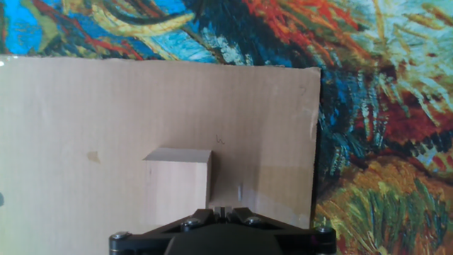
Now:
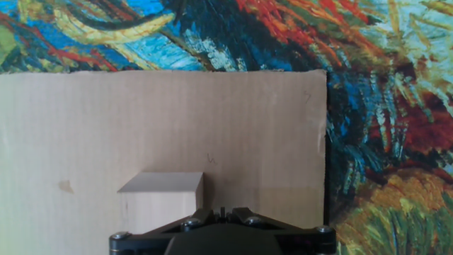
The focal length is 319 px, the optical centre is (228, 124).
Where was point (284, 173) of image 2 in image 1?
[281, 154]
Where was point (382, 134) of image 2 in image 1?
[366, 125]
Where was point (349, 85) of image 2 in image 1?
[339, 81]
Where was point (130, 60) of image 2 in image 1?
[154, 51]
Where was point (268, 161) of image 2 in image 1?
[267, 144]
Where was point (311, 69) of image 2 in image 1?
[307, 66]
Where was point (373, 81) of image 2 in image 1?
[360, 79]
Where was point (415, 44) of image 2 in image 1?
[397, 49]
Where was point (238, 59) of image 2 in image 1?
[247, 55]
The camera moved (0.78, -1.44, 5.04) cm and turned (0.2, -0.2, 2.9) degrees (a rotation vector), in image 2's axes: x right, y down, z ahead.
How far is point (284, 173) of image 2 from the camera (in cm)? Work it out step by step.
Same point in image 1: (281, 154)
Lens distortion: small
Corrected for the turn = (281, 154) rotated by (-0.2, 0.2, -2.9) degrees = (284, 152)
Shift in y = 152 - 173 = -21 px
Pixels from centre = 152 - 124 = 28 px
Depth = (focal length × move down - pixels from centre × move ahead) / shift = (319 × (-1.44) - 28 × 5.04) / (-21) = (-459.36 - 141.12) / (-21) = -600.48 / (-21) = 28.6 cm
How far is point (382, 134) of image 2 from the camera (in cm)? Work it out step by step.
Same point in image 1: (366, 125)
Lens distortion: small
Corrected for the turn = (366, 125) rotated by (-0.2, 0.2, -2.9) degrees = (367, 119)
Shift in x = 367 - 382 = -15 px
Pixels from centre = 367 - 228 = 139 px
Depth = (focal length × move right - pixels from centre × move ahead) / shift = (319 × 0.78 - 139 × 5.04) / (-15) = (248.82 - 700.56) / (-15) = -451.74 / (-15) = 30.1 cm
